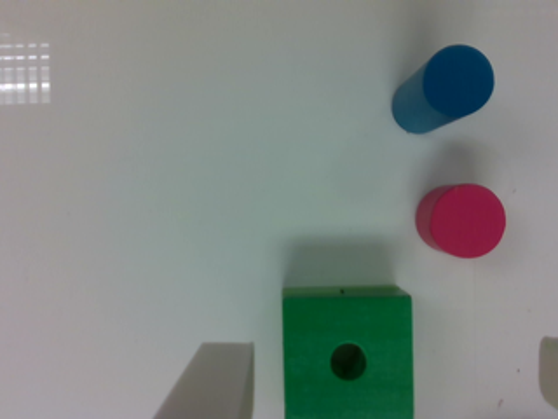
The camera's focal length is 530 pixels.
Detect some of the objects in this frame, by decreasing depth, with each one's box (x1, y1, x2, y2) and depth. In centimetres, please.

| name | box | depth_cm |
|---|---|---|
| green cube | [282, 286, 413, 419] | 26.5 |
| red cylinder | [415, 183, 506, 258] | 25.2 |
| blue cylinder | [392, 45, 495, 134] | 21.6 |

